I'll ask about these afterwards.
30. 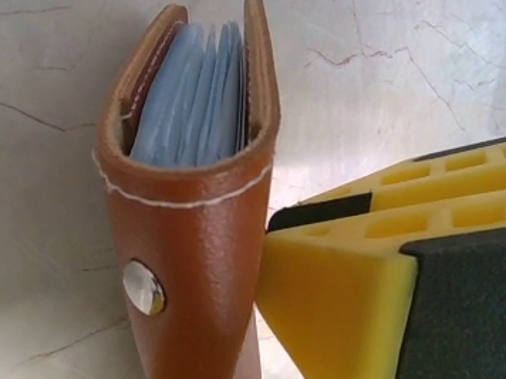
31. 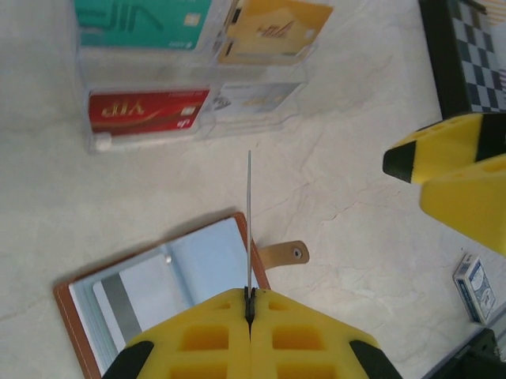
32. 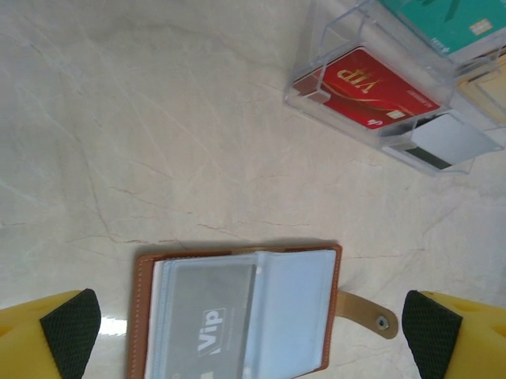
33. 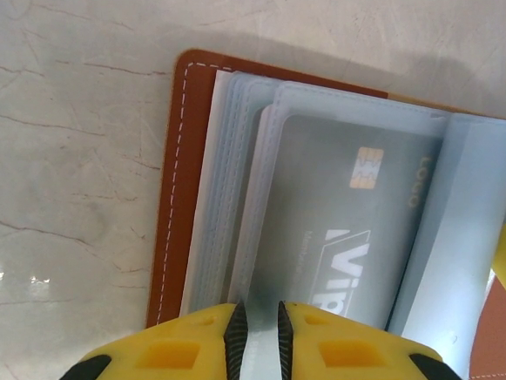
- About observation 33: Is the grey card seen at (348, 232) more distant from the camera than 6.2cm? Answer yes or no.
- Yes.
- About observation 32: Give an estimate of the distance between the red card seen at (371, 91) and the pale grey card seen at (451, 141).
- That's roughly 10.3cm.
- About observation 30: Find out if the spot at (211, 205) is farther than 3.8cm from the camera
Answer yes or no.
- Yes.
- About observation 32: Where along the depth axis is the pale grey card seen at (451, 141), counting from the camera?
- Depth: 24.9cm.
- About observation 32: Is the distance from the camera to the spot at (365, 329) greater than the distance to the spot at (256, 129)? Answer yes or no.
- Yes.
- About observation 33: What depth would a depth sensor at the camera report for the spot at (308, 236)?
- The depth is 9.1cm.
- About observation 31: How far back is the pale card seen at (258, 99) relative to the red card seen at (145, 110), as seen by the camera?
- Around 6.4cm, I think.
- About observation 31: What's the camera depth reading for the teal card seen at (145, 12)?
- Looks like 20.3cm.
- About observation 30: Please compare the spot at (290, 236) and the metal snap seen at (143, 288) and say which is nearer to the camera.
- The metal snap seen at (143, 288).
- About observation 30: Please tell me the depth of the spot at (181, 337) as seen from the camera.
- About 6.2cm from the camera.
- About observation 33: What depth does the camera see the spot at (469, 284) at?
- Looks like 10.0cm.
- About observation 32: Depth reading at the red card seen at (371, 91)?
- Looks like 19.7cm.
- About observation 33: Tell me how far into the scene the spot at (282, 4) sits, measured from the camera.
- I'd say 8.4cm.
